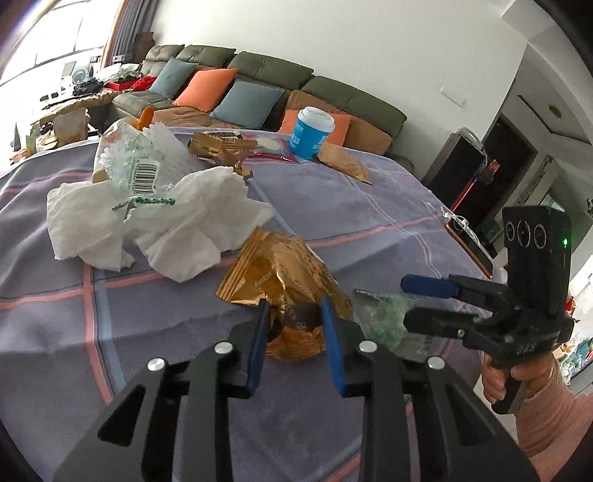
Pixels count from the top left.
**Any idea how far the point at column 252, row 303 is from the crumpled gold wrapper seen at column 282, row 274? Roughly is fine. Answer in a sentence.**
The distance is about 2 centimetres.

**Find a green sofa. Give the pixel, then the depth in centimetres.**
column 282, row 80, 128 centimetres

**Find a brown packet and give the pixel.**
column 345, row 161

